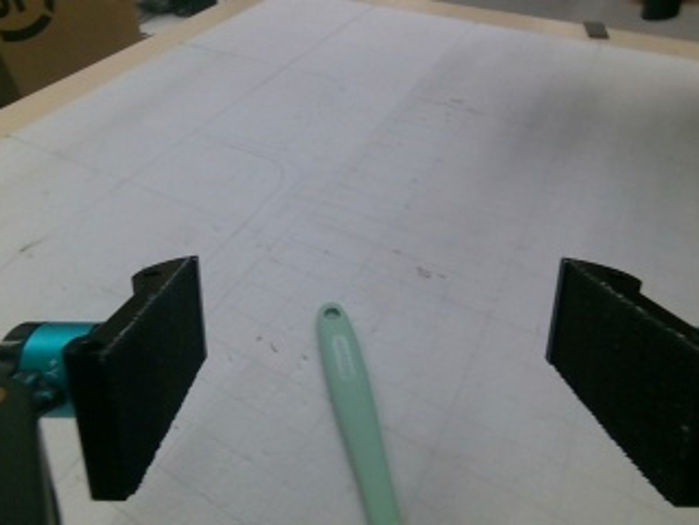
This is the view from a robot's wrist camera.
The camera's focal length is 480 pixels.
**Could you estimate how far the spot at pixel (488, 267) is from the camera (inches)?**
10.5

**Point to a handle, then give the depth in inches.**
(354, 394), 8.2 in

